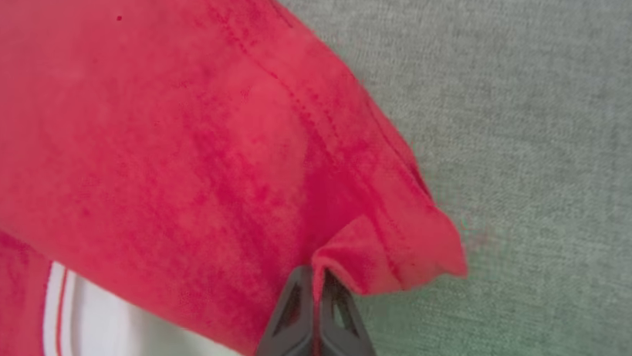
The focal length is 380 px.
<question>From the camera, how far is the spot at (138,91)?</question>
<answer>0.128 m</answer>
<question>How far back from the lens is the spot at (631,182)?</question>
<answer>0.104 m</answer>
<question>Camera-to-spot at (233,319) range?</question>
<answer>0.102 m</answer>
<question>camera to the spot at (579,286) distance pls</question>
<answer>0.098 m</answer>
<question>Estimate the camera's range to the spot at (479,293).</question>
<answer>0.102 m</answer>
